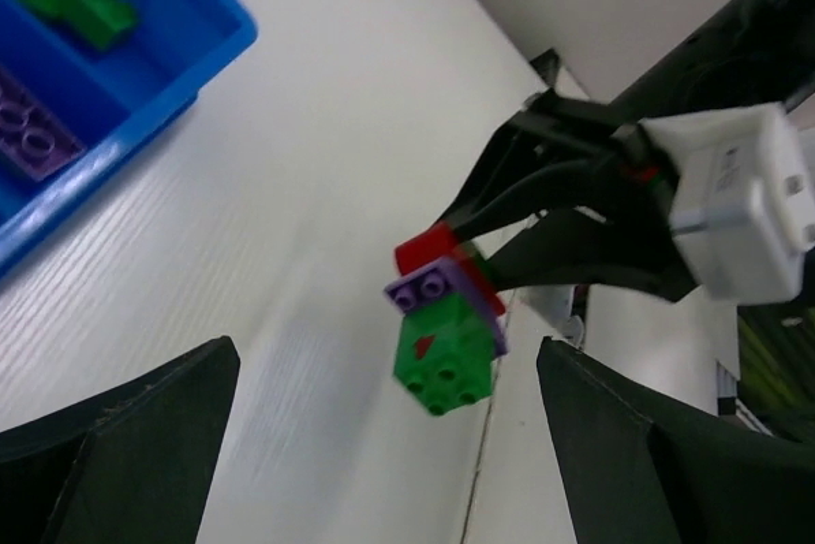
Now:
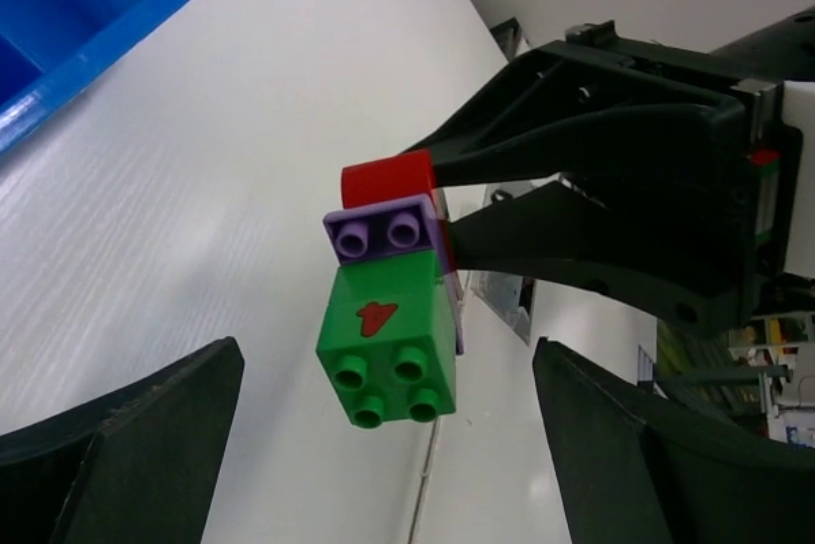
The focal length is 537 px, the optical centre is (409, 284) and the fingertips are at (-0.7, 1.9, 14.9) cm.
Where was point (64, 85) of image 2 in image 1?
[139, 128]
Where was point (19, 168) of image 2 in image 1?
[123, 192]
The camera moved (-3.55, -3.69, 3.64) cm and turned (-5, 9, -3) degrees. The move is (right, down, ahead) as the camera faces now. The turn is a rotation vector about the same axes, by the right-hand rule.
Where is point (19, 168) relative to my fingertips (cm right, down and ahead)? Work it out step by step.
In image 1: (123, 192)
Lens distortion: small
With the camera's turn undone = (123, 192) rotated by (5, -9, 3) degrees = (3, 111)
Parallax in y = 111 - 168 = -57 px
Pixels from centre = 111 - 284 = -173 px
Depth = (focal length × move down - pixels from centre × move ahead) / parallax = (537 × (-3.69) - (-173) × 3.64) / (-57) = (-1981.53 - (-629.72)) / (-57) = -1351.81 / (-57) = 23.7 cm
Right of the camera ≈ -17.4 cm
Down from the camera ≈ -5.2 cm
From the fingertips = (right, down, depth) - fingertips = (-17.4, -5.2, 23.7) - (-0.7, 1.9, 14.9) = (-16.7, -7.1, 8.8) cm
Between the fingers? no
